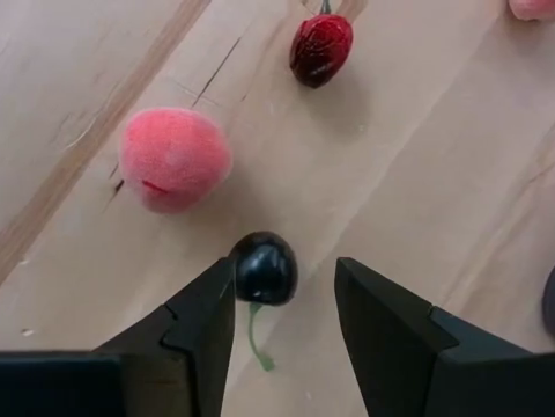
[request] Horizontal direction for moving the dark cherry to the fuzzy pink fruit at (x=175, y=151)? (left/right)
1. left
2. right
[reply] 1
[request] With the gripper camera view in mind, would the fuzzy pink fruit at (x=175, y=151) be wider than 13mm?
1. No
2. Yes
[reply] 2
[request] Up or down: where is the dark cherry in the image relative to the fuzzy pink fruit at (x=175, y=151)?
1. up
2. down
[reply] 2
